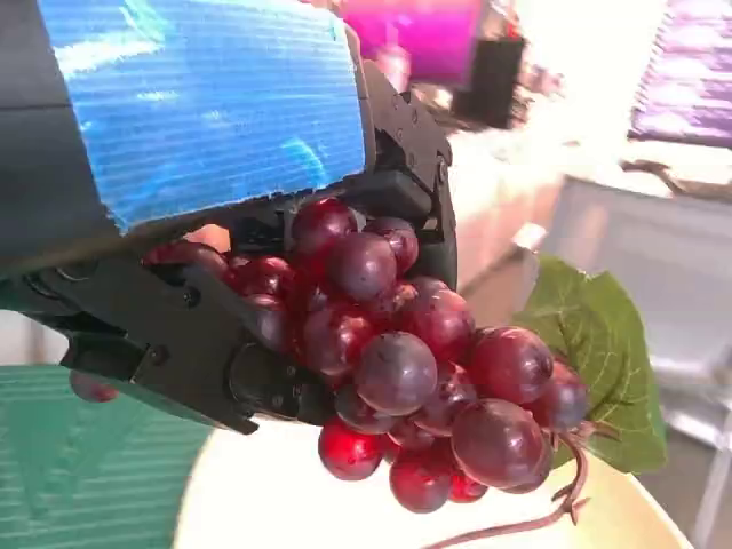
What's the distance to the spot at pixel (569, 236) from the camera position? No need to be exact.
96 centimetres

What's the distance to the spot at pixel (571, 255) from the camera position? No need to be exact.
98 centimetres

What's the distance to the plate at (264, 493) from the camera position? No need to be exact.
25 centimetres

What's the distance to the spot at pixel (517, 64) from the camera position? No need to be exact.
181 centimetres

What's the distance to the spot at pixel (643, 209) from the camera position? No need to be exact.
88 centimetres

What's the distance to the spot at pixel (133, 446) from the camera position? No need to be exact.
31 centimetres

